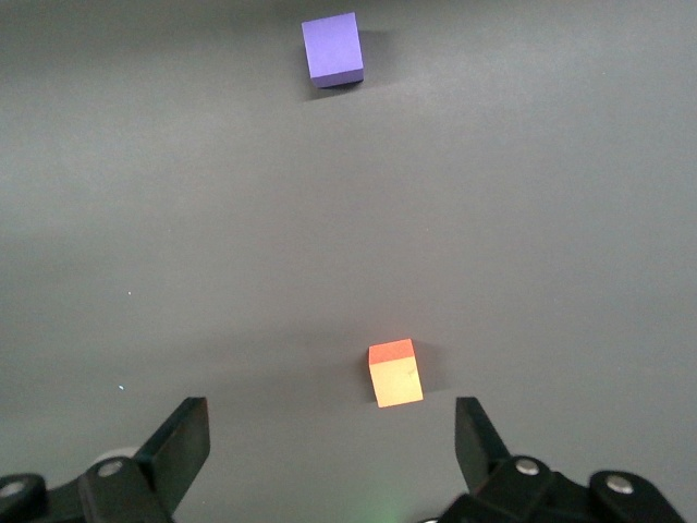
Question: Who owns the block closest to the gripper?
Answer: Can't tell from the photo

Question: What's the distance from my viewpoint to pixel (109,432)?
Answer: Approx. 65.5 centimeters.

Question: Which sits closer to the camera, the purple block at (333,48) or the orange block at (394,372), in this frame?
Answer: The purple block.

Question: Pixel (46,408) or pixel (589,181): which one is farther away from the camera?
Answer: Pixel (46,408).

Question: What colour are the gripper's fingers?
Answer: Black

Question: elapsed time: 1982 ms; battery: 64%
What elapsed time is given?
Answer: 1982 ms

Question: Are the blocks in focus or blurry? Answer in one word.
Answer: Focus

